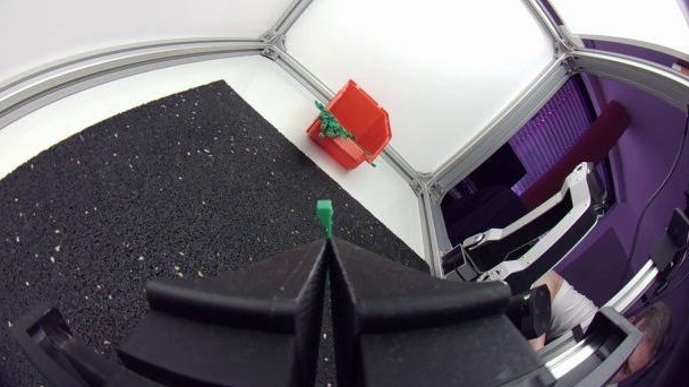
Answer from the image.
- depth check: pixel 186,117 vs pixel 381,37, which is farther
- pixel 381,37
- i need the depth for pixel 469,207
- 41.5 in
- is pixel 517,278 behind pixel 249,86 depth-wise
- no
- Pixel 142,11 is how far from the camera?
- 8.6 in
- I need to know: is pixel 246,94 over 10 in from the camera?
- yes
- Can you measure pixel 142,11 to pixel 469,207?
- 49.1 in
